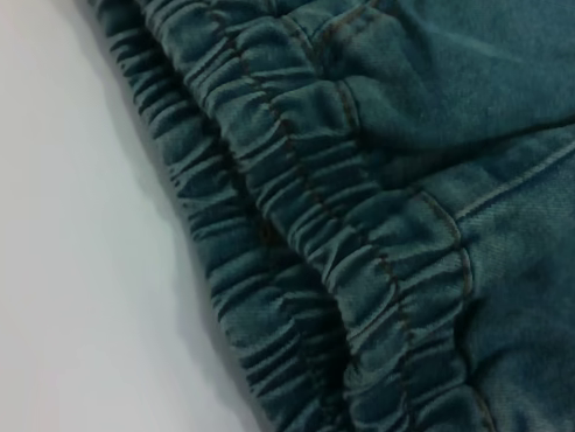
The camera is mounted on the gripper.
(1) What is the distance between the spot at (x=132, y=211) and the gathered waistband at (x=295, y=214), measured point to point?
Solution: 4.7 cm
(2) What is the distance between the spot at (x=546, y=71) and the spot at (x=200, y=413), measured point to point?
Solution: 16.8 cm
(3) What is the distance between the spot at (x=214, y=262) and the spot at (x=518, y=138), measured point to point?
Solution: 11.1 cm
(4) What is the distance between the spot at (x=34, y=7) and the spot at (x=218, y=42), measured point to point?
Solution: 5.5 cm
